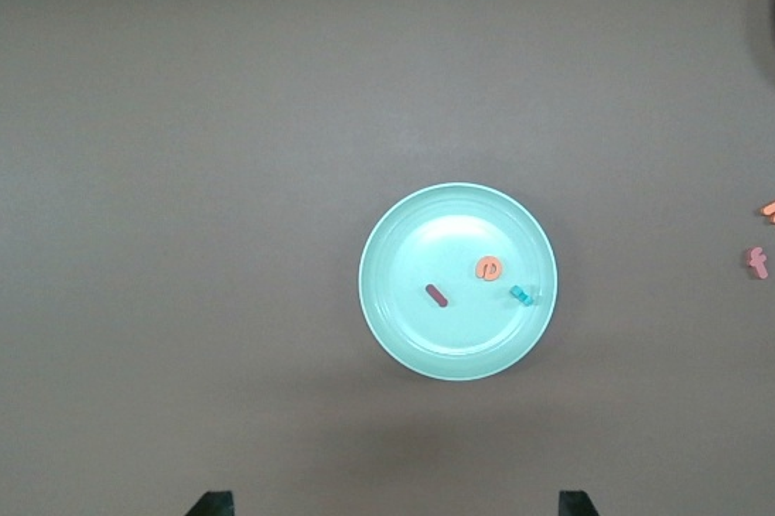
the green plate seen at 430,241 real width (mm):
195
